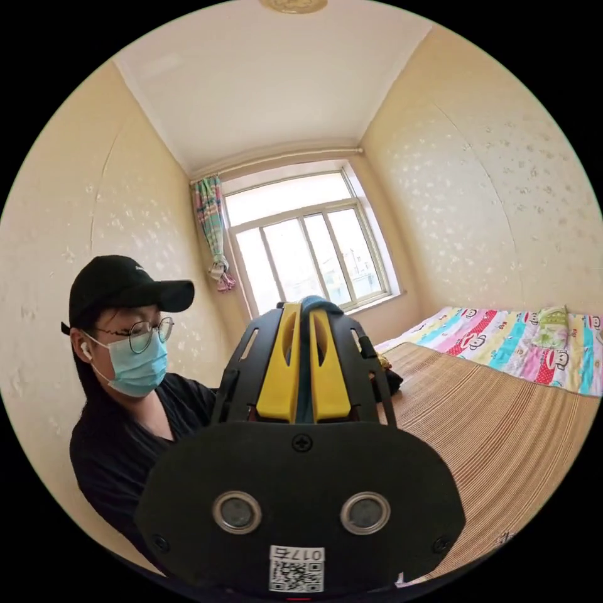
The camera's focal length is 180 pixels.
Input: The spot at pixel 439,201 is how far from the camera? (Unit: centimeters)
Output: Approximately 130.6cm.
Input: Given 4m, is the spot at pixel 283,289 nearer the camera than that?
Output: Yep.
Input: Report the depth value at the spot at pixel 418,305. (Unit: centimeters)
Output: It's about 214.8cm away.
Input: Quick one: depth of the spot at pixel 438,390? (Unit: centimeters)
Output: Close to 75.6cm.
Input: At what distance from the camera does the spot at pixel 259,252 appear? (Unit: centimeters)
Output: About 219.4cm from the camera.
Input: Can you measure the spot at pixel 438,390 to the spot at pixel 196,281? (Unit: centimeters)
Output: Around 210.3cm.
